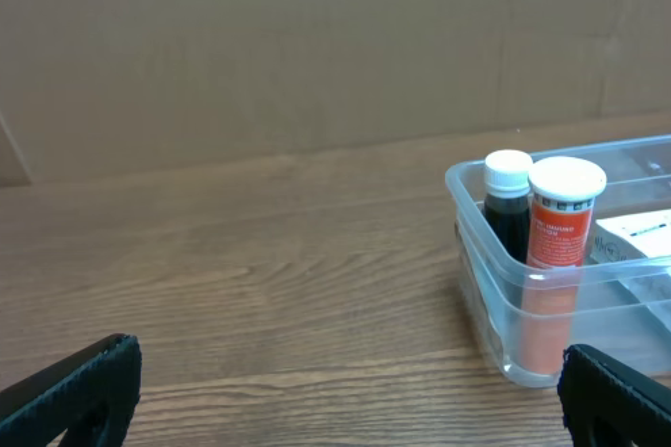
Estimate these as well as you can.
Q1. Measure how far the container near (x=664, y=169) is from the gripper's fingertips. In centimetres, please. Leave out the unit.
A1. 34.7

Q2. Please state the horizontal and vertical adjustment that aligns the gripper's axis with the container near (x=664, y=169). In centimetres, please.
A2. right: 24.2; down: 5.2

